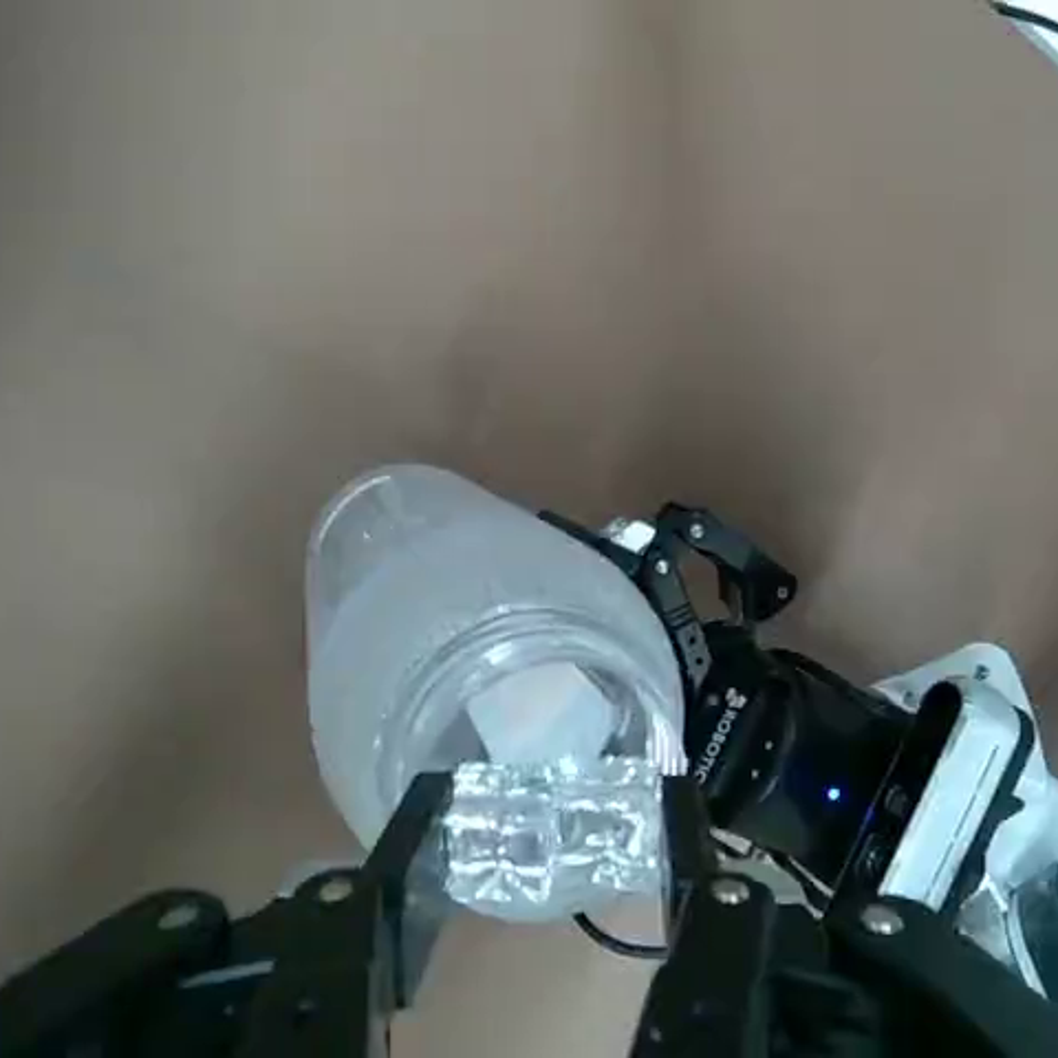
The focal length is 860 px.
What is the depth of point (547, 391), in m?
0.404
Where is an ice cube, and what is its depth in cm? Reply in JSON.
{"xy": [556, 821], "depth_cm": 14.5}
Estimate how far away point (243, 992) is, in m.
0.091
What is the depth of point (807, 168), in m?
0.435
